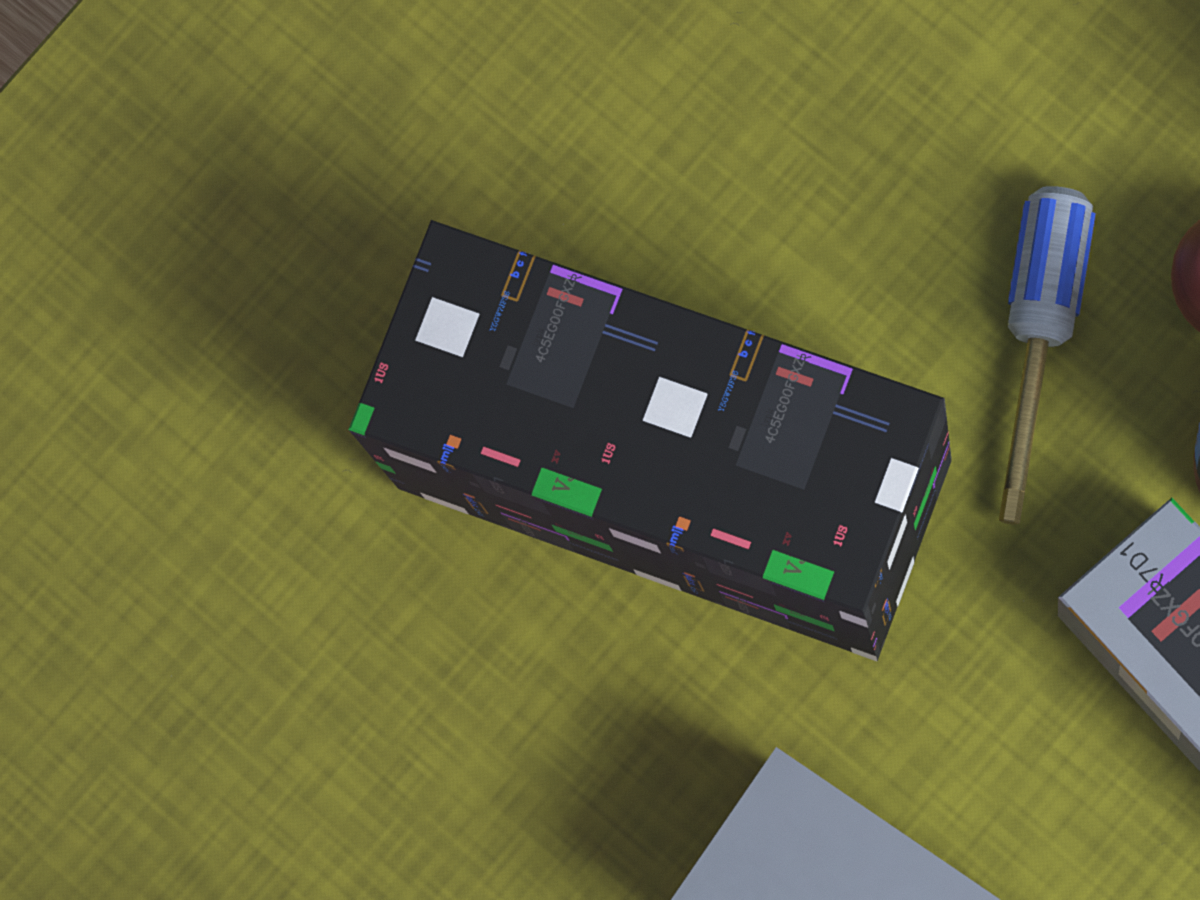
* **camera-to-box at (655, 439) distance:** 45.3 in
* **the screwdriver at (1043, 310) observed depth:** 48.1 in
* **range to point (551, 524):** 47.2 in
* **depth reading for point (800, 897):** 45.7 in
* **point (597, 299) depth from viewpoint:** 45.7 in
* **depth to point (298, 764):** 48.8 in
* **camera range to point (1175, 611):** 46.6 in
